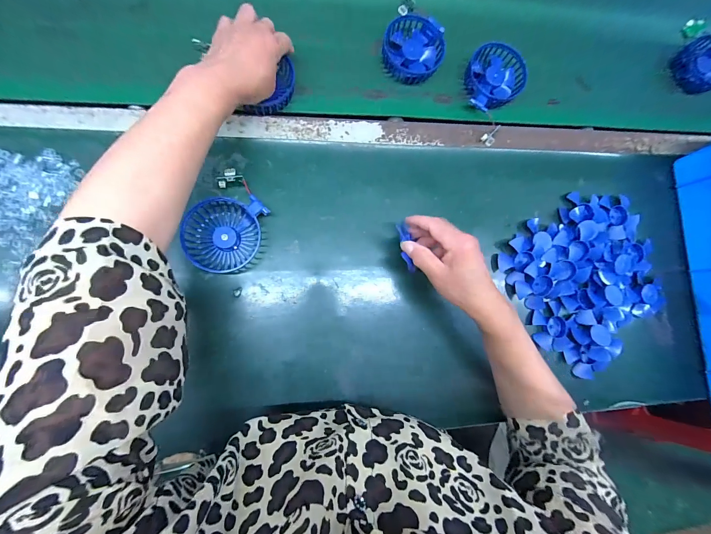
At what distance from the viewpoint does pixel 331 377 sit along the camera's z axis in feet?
1.27

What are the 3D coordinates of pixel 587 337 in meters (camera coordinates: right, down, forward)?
(0.333, 0.100, 0.432)

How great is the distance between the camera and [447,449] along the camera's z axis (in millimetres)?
288

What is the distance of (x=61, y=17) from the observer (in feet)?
1.28

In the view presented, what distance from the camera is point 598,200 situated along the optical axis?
46.7cm

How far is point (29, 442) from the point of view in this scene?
0.15 meters

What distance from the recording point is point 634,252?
46.3 centimetres

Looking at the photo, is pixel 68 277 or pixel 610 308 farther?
pixel 610 308

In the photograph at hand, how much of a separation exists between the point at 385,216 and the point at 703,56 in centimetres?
61.2

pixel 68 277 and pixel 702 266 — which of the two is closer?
pixel 68 277

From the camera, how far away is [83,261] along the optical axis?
20.2cm

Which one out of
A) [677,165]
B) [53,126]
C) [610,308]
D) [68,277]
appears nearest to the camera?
[68,277]

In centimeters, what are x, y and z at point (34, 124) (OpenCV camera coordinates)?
(-38.5, -17.1, 35.9)

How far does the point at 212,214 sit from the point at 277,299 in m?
0.14

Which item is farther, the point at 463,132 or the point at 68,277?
the point at 463,132

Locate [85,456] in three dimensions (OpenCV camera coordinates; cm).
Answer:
(-14.2, 10.0, 15.8)

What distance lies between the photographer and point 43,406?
15.9cm

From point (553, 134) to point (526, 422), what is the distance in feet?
1.38

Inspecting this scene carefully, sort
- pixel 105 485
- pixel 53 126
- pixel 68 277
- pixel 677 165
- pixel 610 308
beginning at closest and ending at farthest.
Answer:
pixel 105 485 < pixel 68 277 < pixel 53 126 < pixel 610 308 < pixel 677 165

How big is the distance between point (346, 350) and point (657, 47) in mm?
744

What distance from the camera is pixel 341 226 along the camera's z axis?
40.9 cm

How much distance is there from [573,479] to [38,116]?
0.71 meters

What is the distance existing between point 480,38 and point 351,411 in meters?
0.81
